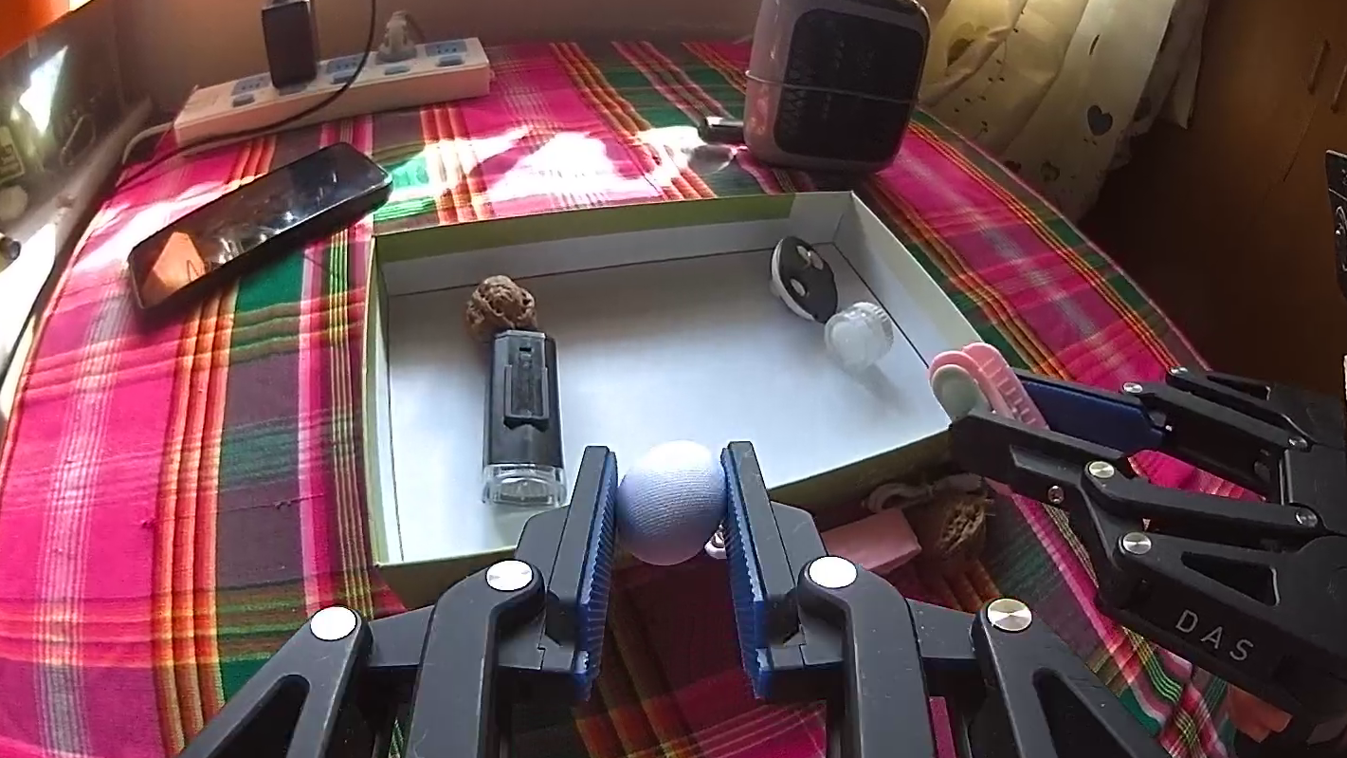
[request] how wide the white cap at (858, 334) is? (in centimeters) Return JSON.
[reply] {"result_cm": 2.9}
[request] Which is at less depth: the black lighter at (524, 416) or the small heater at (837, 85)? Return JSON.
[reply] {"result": "black lighter"}
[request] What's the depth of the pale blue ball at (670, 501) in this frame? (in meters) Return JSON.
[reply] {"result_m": 0.105}
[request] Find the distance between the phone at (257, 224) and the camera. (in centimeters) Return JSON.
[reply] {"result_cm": 25.3}
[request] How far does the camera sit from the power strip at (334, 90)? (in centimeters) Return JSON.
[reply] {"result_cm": 34.9}
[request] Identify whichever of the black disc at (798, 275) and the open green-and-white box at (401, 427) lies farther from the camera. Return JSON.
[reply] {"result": "black disc"}
